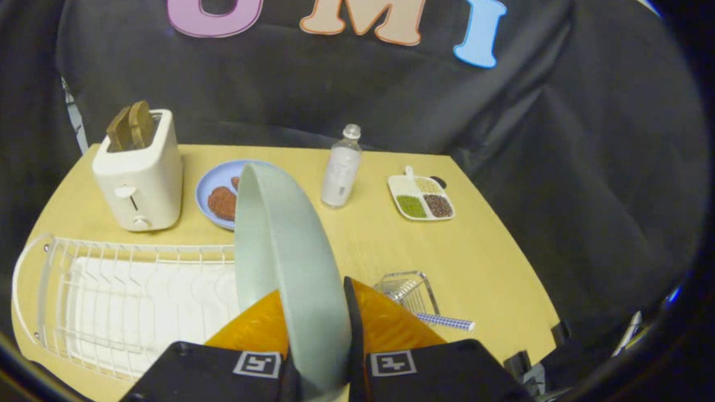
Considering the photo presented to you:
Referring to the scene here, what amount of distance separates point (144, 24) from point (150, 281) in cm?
69.7

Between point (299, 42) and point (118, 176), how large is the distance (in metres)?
0.595

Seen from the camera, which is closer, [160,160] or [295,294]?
[295,294]

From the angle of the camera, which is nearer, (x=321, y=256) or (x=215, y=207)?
(x=321, y=256)

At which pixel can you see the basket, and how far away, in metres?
(407, 289), 0.394 metres

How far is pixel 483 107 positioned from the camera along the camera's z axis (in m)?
0.878

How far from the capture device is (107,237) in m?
0.332

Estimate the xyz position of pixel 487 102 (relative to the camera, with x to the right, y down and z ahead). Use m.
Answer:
(0.508, -0.412, 0.865)

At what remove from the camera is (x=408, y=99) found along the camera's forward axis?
825mm

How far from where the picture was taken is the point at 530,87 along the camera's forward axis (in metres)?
0.846

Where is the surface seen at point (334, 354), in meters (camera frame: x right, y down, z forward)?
(-0.006, 0.059, 0.075)

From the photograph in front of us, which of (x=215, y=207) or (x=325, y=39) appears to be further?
(x=325, y=39)

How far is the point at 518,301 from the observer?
50.9cm

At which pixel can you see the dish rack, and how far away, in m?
(119,299), 0.263 m

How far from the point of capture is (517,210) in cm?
106.6

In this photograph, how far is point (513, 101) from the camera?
0.895m

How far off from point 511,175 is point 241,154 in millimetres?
1114

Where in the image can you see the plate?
[290,266]

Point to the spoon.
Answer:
(445, 321)

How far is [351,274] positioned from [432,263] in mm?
184

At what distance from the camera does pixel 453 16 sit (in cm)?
61.3
